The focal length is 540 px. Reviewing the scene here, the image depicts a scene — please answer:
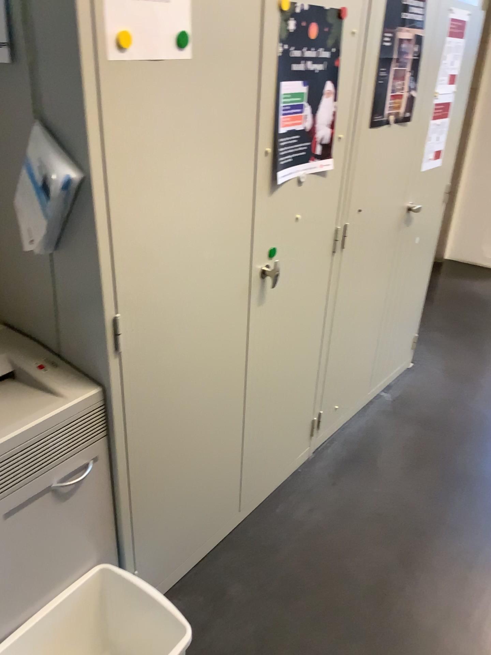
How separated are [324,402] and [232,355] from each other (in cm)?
80

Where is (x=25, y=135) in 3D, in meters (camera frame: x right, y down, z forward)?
(-0.44, -0.37, 1.10)

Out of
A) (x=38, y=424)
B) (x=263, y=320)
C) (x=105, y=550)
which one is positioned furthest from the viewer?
(x=263, y=320)

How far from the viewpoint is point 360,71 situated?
169cm

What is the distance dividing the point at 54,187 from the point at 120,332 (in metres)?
0.34

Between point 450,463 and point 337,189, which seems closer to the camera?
point 337,189

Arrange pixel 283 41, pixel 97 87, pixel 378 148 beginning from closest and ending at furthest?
pixel 97 87 < pixel 283 41 < pixel 378 148

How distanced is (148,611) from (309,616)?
21.6 inches

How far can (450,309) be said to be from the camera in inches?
148

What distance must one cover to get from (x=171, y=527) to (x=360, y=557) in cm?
67

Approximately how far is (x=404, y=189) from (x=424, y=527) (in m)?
1.31

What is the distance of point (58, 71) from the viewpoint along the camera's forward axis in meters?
1.00

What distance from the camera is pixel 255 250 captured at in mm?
1520

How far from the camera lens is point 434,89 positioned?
6.84 feet

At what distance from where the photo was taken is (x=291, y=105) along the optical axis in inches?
55.7

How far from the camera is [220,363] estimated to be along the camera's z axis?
5.11 ft

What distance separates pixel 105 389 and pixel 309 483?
1163 millimetres

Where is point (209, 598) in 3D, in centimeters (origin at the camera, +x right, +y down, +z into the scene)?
(-11, 86, 168)

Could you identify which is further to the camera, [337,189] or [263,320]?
[337,189]

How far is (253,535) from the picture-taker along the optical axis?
6.25 ft

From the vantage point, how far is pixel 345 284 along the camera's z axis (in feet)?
6.82

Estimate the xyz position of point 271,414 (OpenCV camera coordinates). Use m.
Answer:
(0.09, 0.33, 1.92)

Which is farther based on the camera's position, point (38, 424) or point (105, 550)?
point (105, 550)
